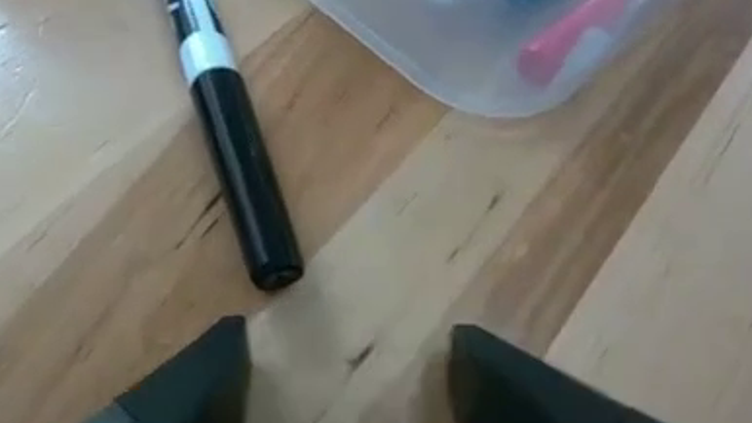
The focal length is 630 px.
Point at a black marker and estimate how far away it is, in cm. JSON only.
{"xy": [221, 94], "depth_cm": 12.4}
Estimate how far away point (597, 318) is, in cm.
11.5
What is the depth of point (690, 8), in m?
0.151
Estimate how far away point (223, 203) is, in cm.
11.9
